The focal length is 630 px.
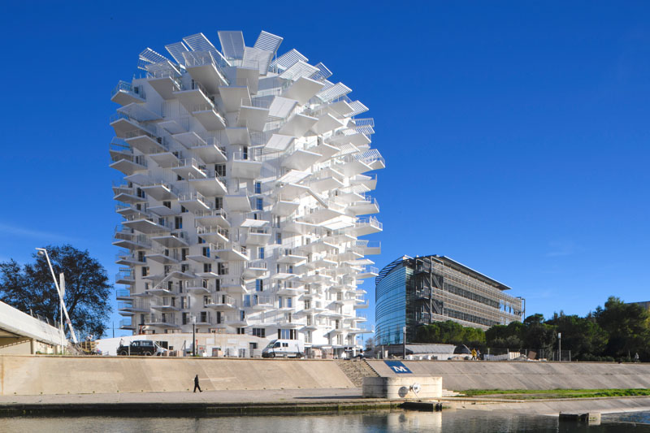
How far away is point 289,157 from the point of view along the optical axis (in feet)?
246

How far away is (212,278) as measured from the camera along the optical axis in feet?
236

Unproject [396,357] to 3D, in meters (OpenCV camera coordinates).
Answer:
(7.83, 15.49, 69.62)

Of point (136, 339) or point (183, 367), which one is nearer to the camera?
point (183, 367)

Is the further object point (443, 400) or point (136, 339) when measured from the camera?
point (136, 339)

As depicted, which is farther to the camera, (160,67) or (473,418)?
(160,67)

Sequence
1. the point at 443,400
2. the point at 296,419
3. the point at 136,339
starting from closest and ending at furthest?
the point at 296,419, the point at 443,400, the point at 136,339

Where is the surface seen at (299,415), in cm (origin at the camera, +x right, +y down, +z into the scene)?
(-132, 1027, 3259)

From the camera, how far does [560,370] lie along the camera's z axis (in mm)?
65562

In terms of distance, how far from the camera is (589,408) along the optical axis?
4378cm

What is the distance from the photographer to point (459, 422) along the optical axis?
101 ft

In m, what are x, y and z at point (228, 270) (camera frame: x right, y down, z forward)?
(-11.00, 6.22, 72.19)

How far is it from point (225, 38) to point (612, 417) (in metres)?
54.5

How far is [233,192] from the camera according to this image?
242ft

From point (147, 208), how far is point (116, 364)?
3371 centimetres

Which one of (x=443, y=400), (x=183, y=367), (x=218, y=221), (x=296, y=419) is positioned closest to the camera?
(x=296, y=419)

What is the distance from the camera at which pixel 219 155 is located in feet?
238

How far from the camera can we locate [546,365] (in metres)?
66.2

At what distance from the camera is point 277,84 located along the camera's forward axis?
76812 millimetres

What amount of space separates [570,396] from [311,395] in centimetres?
2035

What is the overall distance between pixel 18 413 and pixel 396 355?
173ft

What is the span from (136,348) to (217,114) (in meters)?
30.0

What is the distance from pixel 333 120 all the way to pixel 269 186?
38.4ft
